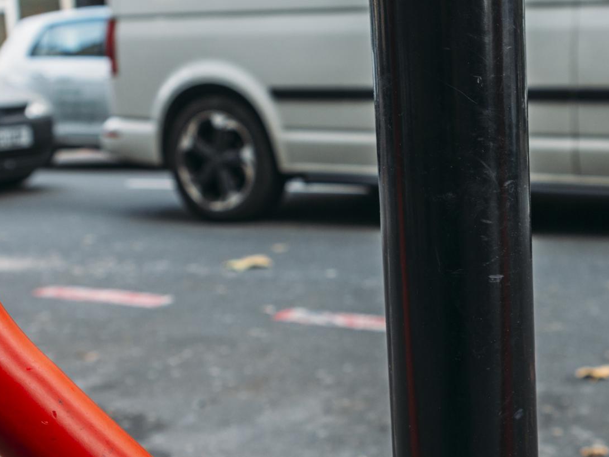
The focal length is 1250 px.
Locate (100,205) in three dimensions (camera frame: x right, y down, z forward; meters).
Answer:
(-1.37, -0.15, 8.68)

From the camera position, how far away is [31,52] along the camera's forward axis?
1189cm

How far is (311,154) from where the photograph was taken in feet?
22.7

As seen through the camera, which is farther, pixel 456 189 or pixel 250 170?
pixel 250 170

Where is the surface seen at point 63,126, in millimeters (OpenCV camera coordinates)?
(-2140, -907, 11518)

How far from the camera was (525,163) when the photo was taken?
0.96m

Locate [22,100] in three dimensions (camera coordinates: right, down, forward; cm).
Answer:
(-213, -97, 985)

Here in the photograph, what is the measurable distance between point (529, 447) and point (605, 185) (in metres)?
5.24

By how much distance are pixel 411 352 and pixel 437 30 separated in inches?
9.8

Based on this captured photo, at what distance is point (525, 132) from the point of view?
971 mm

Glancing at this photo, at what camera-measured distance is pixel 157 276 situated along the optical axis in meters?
5.85

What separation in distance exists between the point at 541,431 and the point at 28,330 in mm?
2356

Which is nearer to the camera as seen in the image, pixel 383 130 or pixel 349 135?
pixel 383 130

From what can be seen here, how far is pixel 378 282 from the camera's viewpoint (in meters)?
5.46

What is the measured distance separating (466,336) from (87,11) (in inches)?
439

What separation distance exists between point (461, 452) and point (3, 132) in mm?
8867

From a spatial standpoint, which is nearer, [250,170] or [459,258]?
[459,258]

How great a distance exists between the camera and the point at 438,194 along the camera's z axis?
3.05 feet

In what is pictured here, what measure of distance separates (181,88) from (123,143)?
631 millimetres

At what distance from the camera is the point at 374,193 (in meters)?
7.93

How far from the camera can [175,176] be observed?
24.8 ft
